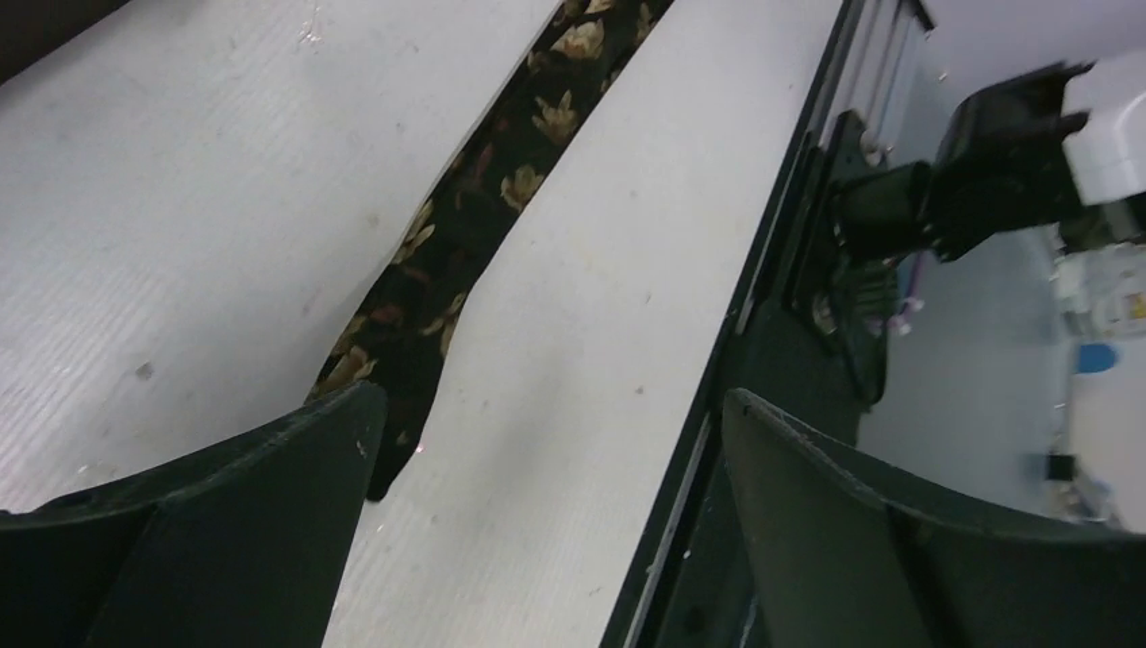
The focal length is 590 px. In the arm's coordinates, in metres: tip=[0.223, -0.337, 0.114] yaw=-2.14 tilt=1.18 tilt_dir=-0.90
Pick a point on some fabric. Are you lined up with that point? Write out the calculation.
Fabric: at (392, 347)
Spot straight below the gripper: (409, 408)
Offset right in the image ≈ -0.009 m
Offset up in the image ≈ 0.022 m
Image right, in the arm's axes = (cos(yaw), sin(yaw)) = (cos(-2.14), sin(-2.14)) = (-0.539, -0.842)
Image up, in the arm's axes = (-sin(yaw), cos(yaw)) = (0.842, -0.539)
Move = offset right × image right + offset up × image up = -0.009 × (-0.539, -0.842) + 0.022 × (0.842, -0.539) = (0.023, -0.004) m
Goal = tip + move = (0.223, -0.337) + (0.023, -0.004) = (0.246, -0.341) m
Length of the move = √(0.023² + (-0.004)²) = 0.023 m
Lined up (within 0.02 m)? 0.023 ≥ 0.02, so no
